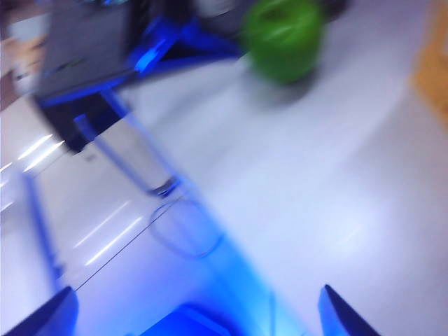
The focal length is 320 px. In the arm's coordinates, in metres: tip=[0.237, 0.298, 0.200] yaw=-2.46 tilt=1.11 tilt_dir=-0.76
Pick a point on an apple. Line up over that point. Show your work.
Apple: pixel (284, 39)
Where the gripper would land: (277, 334)
Gap right in the picture: about 0.031 m
Gap up in the picture: about 0.230 m
Picture right, in the arm's axes = (cos(yaw), sin(yaw)) = (cos(-2.46), sin(-2.46)) = (-0.777, -0.630)
Picture up, in the arm's axes = (-sin(yaw), cos(yaw)) = (0.630, -0.777)
Move = gap right * picture right + gap up * picture up = 0.031 * (-0.777, -0.630) + 0.230 * (0.630, -0.777) = (0.121, -0.198) m
Goal = tip + move = (0.237, 0.298) + (0.121, -0.198) = (0.358, 0.100) m
Distance to move = sqrt(0.121^2 + (-0.198)^2) = 0.232 m
Lined up before the move (within 0.02 m)? 0.232 >= 0.02, so no
